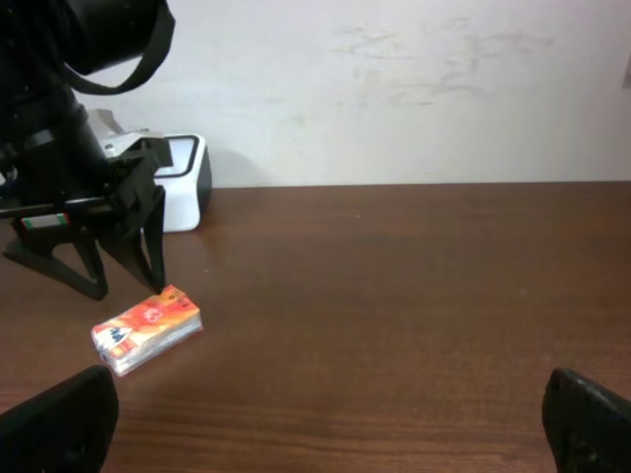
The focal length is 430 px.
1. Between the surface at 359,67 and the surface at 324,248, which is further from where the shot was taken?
The surface at 359,67
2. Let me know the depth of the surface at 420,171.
Approx. 61 cm
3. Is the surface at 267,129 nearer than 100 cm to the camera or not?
Yes
